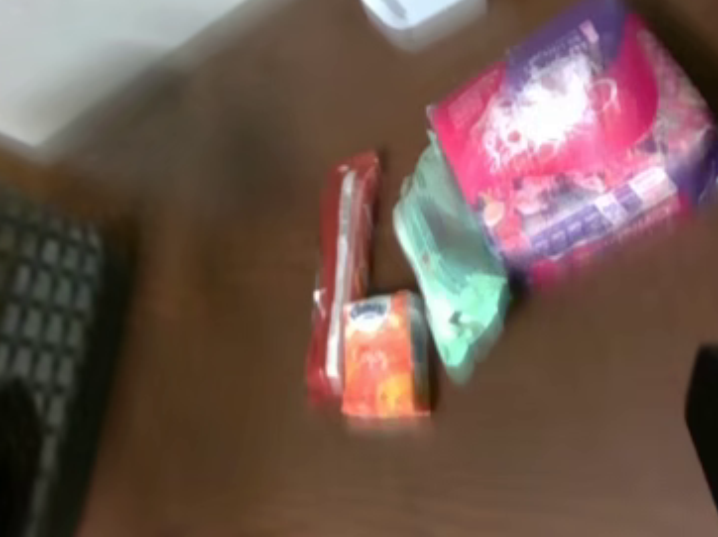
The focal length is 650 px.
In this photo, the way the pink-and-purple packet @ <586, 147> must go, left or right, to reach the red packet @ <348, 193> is left.
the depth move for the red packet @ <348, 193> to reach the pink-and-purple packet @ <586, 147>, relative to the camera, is closer
